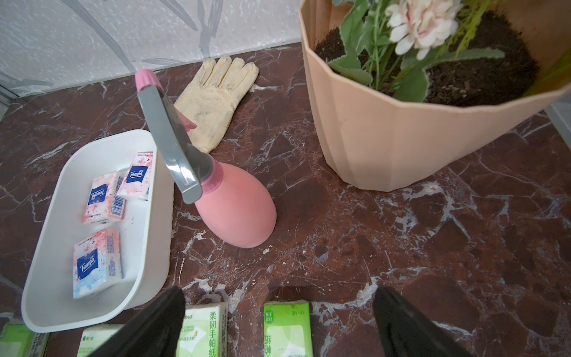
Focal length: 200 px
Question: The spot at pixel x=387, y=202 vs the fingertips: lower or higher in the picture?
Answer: Higher

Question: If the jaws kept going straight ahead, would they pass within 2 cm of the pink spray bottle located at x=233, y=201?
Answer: No

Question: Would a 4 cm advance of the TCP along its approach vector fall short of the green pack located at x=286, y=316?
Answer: Yes

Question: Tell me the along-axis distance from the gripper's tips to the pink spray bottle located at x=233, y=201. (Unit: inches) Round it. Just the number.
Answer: 4

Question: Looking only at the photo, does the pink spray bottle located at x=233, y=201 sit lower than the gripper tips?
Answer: No

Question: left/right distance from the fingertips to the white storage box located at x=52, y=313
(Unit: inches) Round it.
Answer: 11 left

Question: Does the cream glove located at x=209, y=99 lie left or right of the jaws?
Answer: left

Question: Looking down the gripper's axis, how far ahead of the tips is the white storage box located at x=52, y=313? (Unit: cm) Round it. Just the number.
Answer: 9

